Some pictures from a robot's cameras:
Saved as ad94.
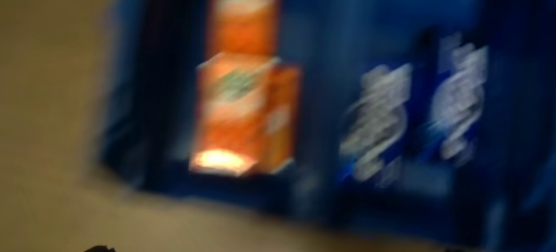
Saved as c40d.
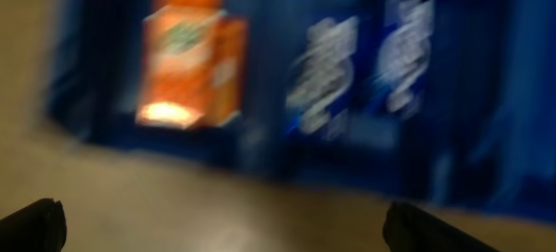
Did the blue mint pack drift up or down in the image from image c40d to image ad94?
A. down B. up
A
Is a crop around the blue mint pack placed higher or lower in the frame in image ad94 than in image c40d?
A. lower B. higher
A
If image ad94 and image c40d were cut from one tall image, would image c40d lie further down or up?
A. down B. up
A
